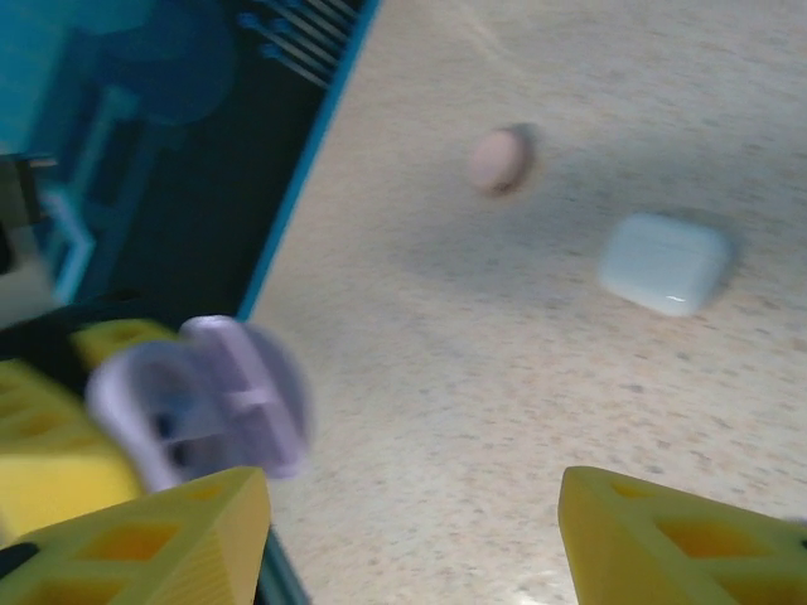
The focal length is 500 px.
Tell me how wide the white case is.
5.6 centimeters

